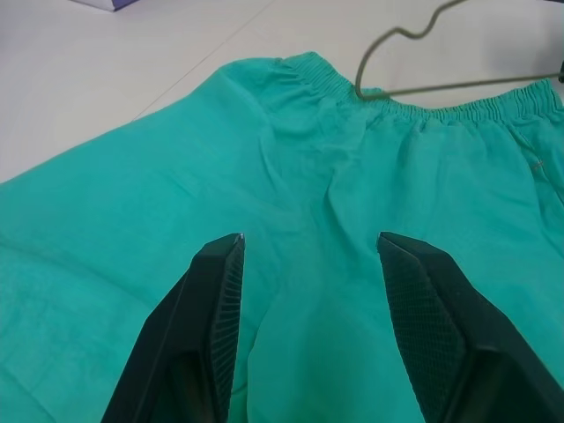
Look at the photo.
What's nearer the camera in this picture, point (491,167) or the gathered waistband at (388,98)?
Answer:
Point (491,167).
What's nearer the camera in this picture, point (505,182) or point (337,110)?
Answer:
Point (505,182).
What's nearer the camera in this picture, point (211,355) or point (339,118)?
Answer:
Point (211,355).
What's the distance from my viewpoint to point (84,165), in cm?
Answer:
About 24.0 centimetres.
